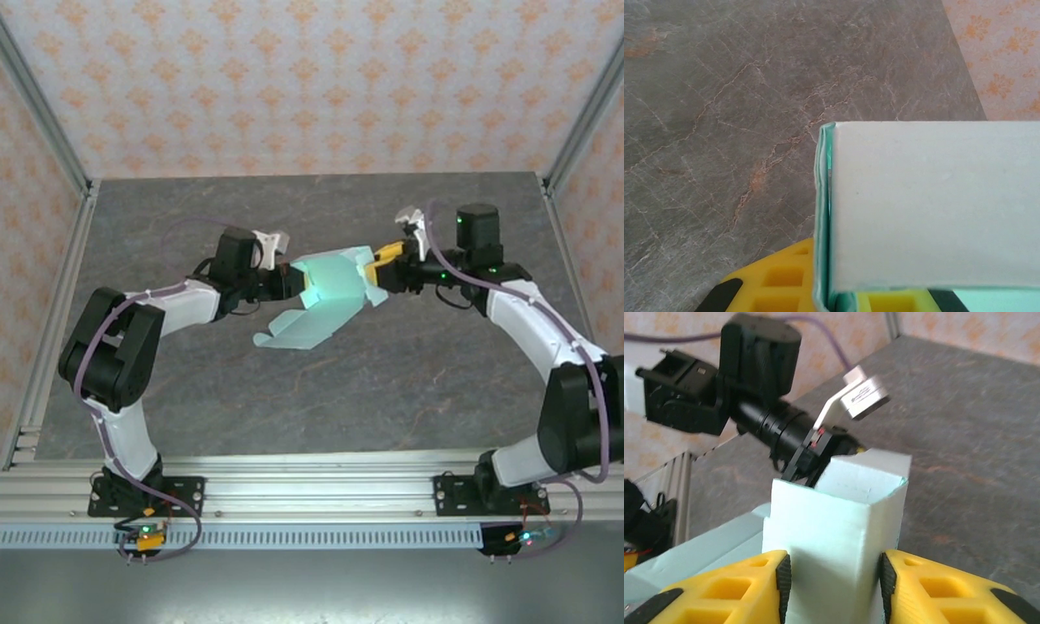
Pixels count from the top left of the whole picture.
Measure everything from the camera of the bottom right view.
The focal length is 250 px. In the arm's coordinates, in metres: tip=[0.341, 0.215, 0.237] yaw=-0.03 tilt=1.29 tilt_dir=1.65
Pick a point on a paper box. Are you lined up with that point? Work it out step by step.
Paper box: pixel (838, 527)
Spot straight below the gripper: (835, 561)
Gap right in the image ≈ 0.008 m
Gap up in the image ≈ 0.002 m
Image right, in the arm's axes = (cos(yaw), sin(yaw)) = (cos(-0.03), sin(-0.03)) = (1.000, -0.030)
Image up, in the arm's axes = (-sin(yaw), cos(yaw)) = (0.030, 1.000)
Move = gap right × image right + gap up × image up = 0.008 × (1.000, -0.030) + 0.002 × (0.030, 1.000) = (0.008, 0.002) m
Target = tip + move = (0.341, 0.215) + (0.008, 0.002) = (0.349, 0.217) m
Distance to move = √(0.008² + 0.002²) = 0.008 m
Lined up (within 0.02 m)? 0.008 < 0.02, so yes
